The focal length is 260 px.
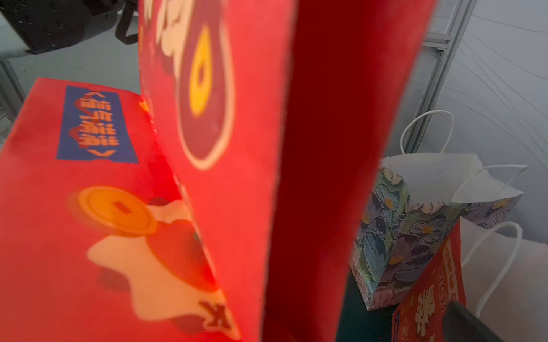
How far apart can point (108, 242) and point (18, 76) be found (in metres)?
0.758

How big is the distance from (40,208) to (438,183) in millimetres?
497

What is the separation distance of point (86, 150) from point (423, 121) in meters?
0.883

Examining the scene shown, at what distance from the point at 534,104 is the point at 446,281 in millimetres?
457

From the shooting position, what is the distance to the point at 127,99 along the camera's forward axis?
171 millimetres

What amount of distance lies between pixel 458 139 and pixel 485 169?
30.4cm

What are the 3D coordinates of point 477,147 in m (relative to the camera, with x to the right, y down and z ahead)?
(0.543, -0.057, 0.612)

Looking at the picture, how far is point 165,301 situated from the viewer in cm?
6.9

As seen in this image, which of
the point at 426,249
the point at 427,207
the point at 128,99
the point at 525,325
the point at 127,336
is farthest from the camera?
the point at 426,249

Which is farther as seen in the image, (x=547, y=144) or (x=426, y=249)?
(x=547, y=144)

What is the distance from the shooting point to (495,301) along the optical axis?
9.65 inches

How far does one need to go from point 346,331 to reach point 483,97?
2.022 ft

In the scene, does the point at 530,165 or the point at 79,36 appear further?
the point at 530,165

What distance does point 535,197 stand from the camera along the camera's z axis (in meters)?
0.477

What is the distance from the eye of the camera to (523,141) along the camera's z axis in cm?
49.8

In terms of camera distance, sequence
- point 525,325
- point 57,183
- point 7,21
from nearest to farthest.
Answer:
point 57,183 < point 525,325 < point 7,21

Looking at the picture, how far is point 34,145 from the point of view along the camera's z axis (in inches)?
4.64

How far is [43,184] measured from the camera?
0.325 feet

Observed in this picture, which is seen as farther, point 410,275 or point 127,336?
point 410,275

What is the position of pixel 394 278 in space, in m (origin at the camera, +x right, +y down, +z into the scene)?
(0.221, 0.183, 0.441)

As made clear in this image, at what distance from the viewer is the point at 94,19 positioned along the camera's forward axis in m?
0.274

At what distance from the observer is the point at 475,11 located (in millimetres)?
593

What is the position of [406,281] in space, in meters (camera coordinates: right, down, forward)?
(0.253, 0.196, 0.455)
